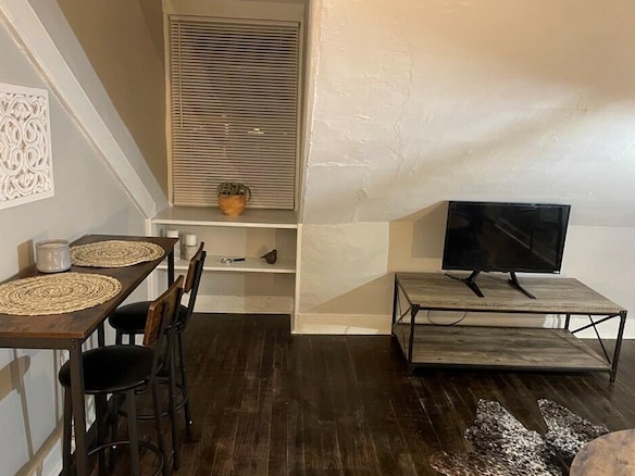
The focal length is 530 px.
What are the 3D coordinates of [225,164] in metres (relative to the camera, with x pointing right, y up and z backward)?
(-0.72, 0.57, -4.16)

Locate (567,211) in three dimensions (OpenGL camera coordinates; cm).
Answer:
(162, 17, -345)

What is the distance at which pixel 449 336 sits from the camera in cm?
372

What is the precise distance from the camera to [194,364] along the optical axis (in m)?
3.38

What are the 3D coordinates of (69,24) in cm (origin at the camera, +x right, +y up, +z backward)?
(-106, 91, -228)

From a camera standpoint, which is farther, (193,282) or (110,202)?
(110,202)

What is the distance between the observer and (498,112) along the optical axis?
105 inches

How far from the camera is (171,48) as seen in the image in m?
3.92

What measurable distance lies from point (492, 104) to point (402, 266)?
5.02 ft

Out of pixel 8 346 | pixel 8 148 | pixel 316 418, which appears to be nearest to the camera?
pixel 8 346

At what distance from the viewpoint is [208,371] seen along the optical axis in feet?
10.8

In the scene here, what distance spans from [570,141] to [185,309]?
223 cm

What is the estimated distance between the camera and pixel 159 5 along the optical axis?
373cm

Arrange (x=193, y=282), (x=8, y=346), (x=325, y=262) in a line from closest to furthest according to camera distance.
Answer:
(x=8, y=346)
(x=193, y=282)
(x=325, y=262)

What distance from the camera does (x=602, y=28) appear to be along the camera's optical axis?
2.19 meters

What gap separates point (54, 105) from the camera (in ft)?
7.31

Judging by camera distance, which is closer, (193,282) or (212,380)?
(193,282)

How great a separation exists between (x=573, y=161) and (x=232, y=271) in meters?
2.45

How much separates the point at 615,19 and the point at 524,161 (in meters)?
1.04

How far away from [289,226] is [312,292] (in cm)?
52

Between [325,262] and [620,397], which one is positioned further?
[325,262]

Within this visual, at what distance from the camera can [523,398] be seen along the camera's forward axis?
311 cm

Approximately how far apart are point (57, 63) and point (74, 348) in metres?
1.27
